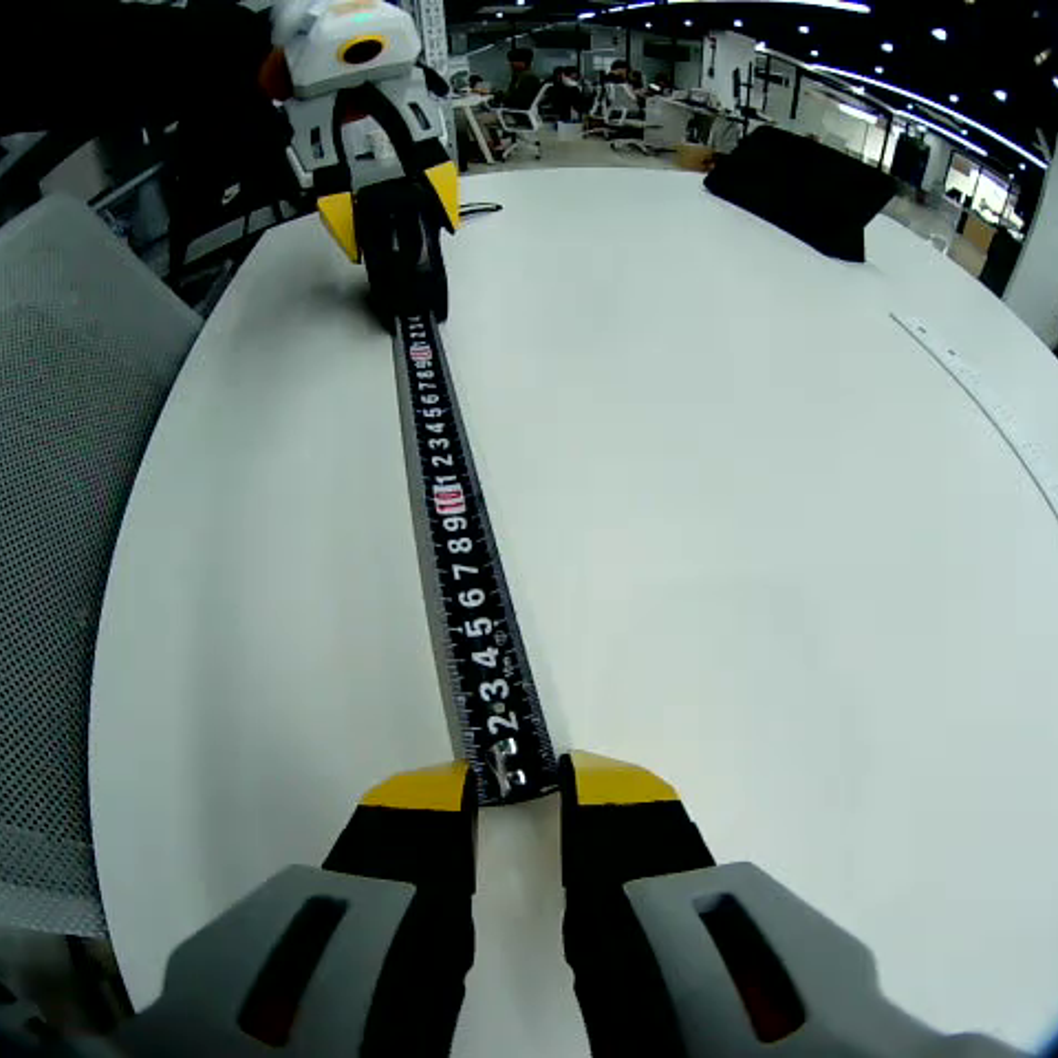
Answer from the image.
1. how wide would u say the black tape measure is
26 mm
2. What's the camera depth reading for the black tape measure?
134 mm
